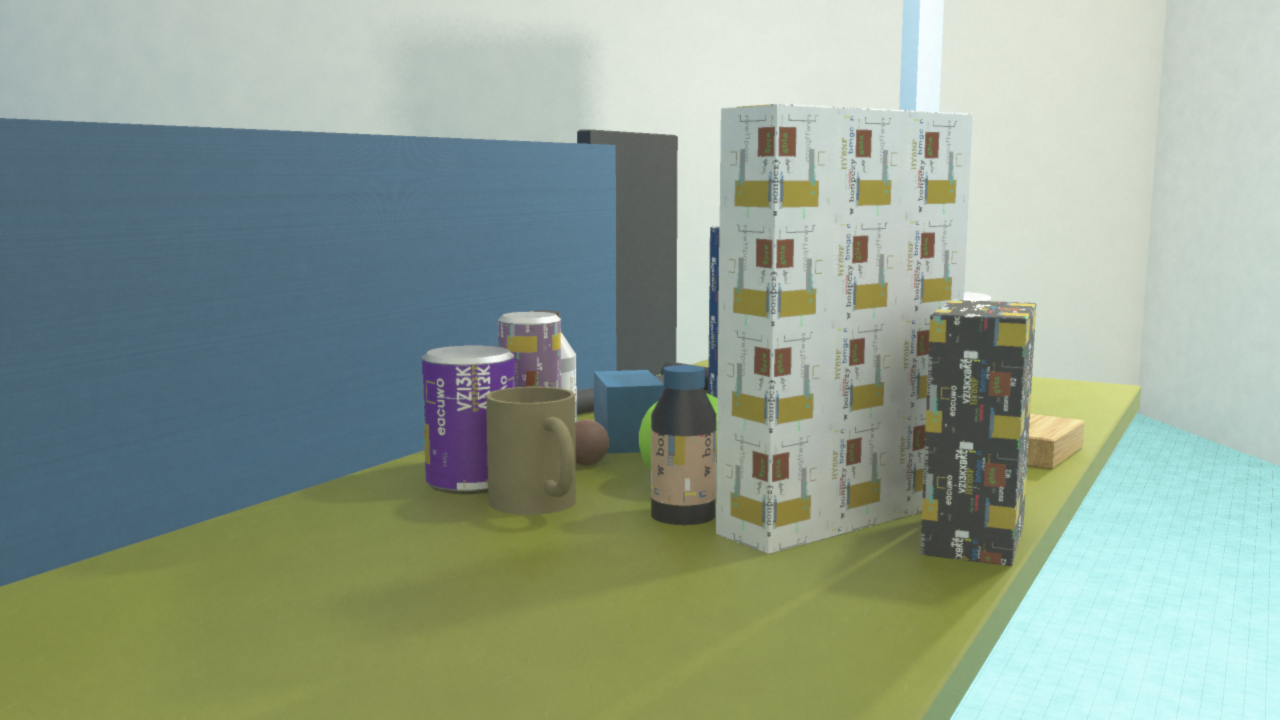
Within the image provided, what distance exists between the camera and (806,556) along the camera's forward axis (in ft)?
2.476

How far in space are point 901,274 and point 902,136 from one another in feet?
0.315

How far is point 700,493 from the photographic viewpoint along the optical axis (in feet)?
2.692

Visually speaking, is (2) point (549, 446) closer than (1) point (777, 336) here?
No

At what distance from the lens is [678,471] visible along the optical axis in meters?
0.815

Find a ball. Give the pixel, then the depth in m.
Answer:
(590, 442), 0.970 m

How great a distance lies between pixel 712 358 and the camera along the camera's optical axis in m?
1.063

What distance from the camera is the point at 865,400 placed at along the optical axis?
31.35 inches

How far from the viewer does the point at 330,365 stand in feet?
3.957

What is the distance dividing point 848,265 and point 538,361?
0.292m

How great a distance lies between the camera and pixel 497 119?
14.292 feet

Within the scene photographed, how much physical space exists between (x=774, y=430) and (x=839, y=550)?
9.7 centimetres

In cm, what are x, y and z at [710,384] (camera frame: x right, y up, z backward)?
(6.7, -2.3, -107.1)

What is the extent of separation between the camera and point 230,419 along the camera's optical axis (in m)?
1.095

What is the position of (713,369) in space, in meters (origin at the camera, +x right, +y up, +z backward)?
(0.069, -0.009, -1.062)

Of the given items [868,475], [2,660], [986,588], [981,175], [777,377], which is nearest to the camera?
[2,660]

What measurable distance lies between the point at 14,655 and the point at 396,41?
12.967 ft

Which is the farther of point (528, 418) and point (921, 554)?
point (528, 418)
